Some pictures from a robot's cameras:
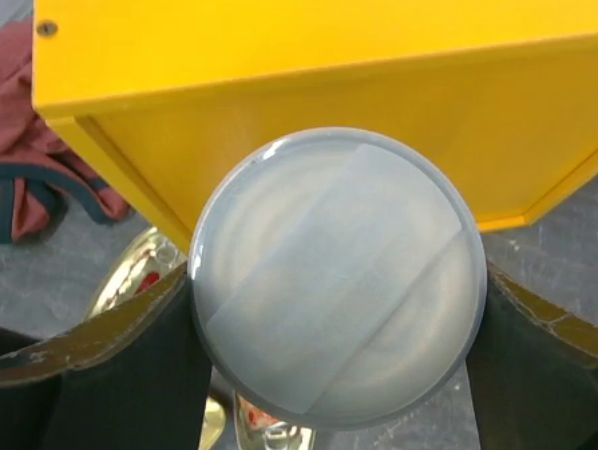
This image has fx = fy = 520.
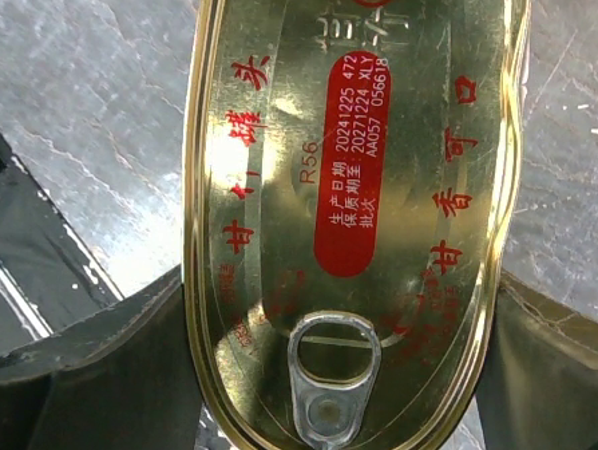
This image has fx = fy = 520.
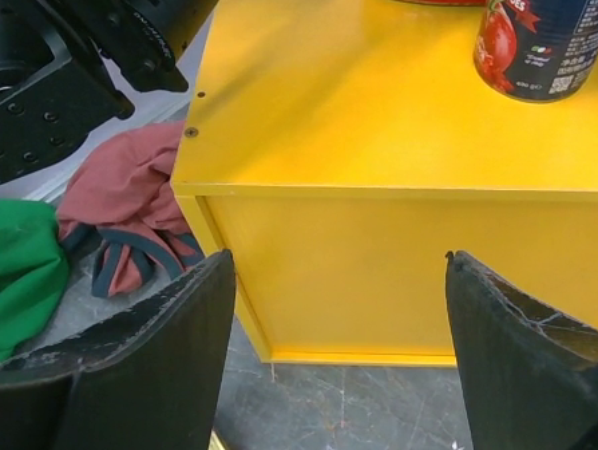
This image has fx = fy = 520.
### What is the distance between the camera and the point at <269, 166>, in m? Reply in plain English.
0.30 meters from the camera.

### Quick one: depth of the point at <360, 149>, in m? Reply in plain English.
Somewhere near 0.30 meters.

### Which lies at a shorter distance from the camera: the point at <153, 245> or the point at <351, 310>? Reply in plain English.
I'd say the point at <351, 310>.

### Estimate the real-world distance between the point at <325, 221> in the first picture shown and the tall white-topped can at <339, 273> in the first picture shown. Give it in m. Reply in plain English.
Somewhere around 0.01 meters.

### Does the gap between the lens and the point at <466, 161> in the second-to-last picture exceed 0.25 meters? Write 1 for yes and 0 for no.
0

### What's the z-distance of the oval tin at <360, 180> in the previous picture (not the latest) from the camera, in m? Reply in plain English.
Roughly 0.11 meters.

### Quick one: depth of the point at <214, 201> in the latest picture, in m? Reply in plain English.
It's roughly 0.32 meters from the lens.

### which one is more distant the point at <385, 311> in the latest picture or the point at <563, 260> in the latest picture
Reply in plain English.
The point at <385, 311> in the latest picture lies farther out.

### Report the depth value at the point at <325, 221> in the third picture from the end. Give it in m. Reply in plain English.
It's roughly 0.11 meters from the lens.

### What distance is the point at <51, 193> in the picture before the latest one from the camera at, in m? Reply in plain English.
About 0.42 meters.

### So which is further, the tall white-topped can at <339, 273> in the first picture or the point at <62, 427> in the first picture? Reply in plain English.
The tall white-topped can at <339, 273> in the first picture is further away.

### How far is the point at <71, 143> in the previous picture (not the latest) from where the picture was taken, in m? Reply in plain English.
Its depth is about 0.42 meters.

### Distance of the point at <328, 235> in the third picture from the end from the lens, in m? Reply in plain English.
I'd estimate 0.11 meters.

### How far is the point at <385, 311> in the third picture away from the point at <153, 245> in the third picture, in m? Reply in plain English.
Just about 0.32 meters.

